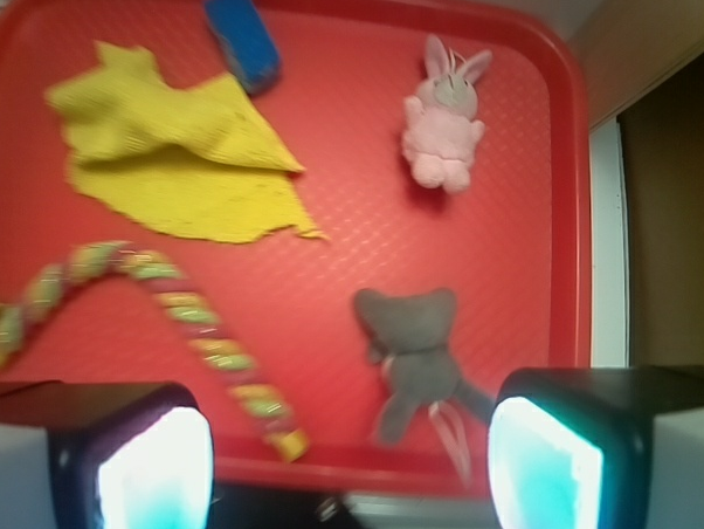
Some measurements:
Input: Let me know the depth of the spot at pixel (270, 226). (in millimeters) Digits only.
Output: 225
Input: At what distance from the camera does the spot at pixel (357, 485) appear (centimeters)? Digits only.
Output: 19.9
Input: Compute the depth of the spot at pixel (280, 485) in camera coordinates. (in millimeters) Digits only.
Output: 197
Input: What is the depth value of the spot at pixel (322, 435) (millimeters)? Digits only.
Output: 213
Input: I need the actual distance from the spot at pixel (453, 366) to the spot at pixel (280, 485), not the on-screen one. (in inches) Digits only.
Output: 4.3
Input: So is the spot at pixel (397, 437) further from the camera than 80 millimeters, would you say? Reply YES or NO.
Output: YES
